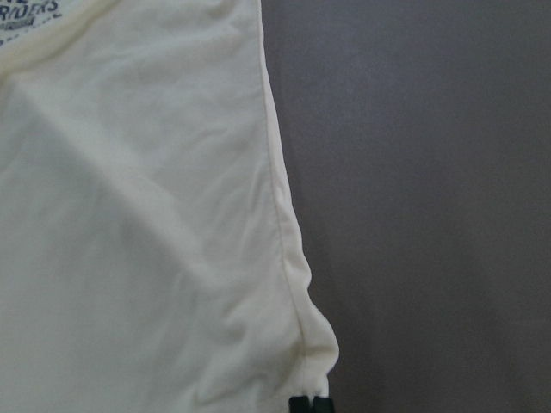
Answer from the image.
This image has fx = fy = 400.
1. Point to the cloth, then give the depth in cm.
(x=130, y=215), 19.0 centimeters
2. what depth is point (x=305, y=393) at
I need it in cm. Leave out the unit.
15.7
